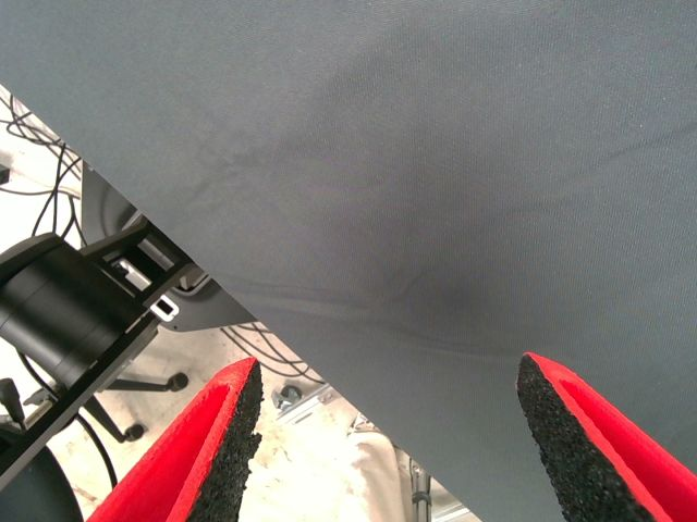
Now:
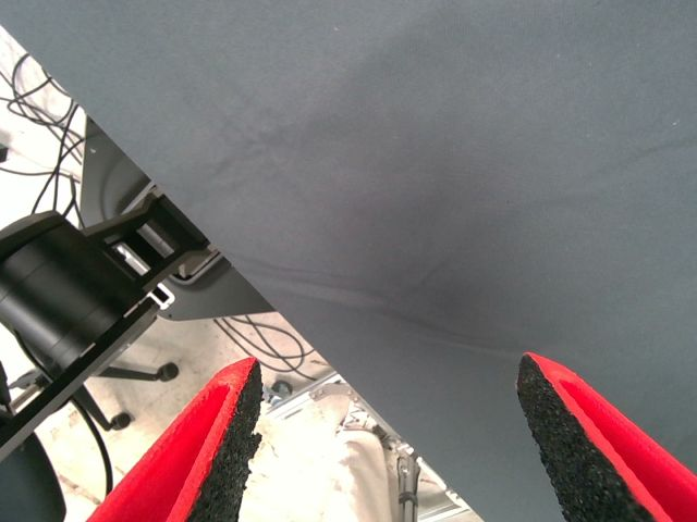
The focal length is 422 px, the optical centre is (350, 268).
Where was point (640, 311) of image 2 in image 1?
[623, 311]
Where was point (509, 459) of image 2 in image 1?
[503, 461]
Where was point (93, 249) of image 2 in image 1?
[91, 268]
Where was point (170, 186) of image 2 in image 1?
[151, 210]
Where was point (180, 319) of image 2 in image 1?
[185, 329]
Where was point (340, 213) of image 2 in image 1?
[318, 229]
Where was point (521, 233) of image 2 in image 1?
[497, 239]
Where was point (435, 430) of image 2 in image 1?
[428, 436]
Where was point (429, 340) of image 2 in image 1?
[415, 349]
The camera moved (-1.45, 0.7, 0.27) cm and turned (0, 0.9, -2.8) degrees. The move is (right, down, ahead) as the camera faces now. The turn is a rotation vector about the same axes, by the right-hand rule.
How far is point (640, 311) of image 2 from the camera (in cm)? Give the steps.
In image 1: (623, 311)
Lens distortion: small
Corrected for the turn = (623, 311) rotated by (0, -0.9, 2.8) degrees = (611, 324)
Disparity in x = 611 − 640 = -29 px
Pixels from centre = 611 − 350 = 261 px
Depth = (focal length × move right − pixels from centre × move ahead) ÷ disparity = (422 × (-1.45) − 261 × 0.27) ÷ (-29) = (-611.9 − 70.47) ÷ (-29) = -682.37 ÷ (-29) = 23.5 cm
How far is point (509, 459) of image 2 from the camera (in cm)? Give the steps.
In image 1: (503, 461)
Lens distortion: small
Corrected for the turn = (503, 461) rotated by (0, -0.9, 2.8) degrees = (486, 467)
Disparity in x = 486 − 509 = -23 px
Pixels from centre = 486 − 350 = 136 px
Depth = (focal length × move right − pixels from centre × move ahead) ÷ disparity = (422 × (-1.45) − 136 × 0.27) ÷ (-23) = (-611.9 − 36.72) ÷ (-23) = -648.62 ÷ (-23) = 28.2 cm
